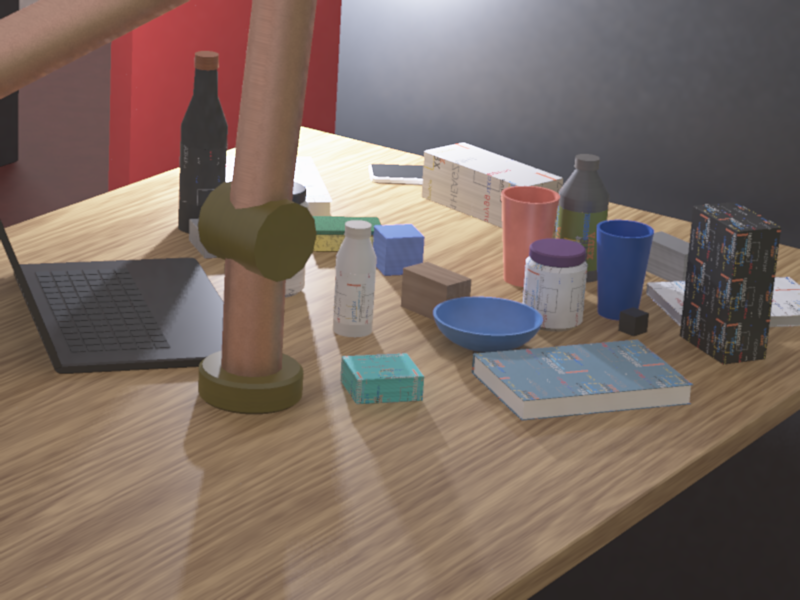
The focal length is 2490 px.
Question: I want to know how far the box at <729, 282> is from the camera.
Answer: Around 2.83 meters

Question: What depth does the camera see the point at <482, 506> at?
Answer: Around 2.46 meters

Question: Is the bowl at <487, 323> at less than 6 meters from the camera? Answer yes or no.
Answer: Yes

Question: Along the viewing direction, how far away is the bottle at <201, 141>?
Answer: Around 3.14 meters

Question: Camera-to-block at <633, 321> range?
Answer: Around 2.92 meters

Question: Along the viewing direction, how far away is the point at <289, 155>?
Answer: Around 2.58 meters

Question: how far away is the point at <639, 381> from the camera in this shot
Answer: Around 2.73 meters

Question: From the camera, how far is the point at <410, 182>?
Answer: Around 3.44 meters

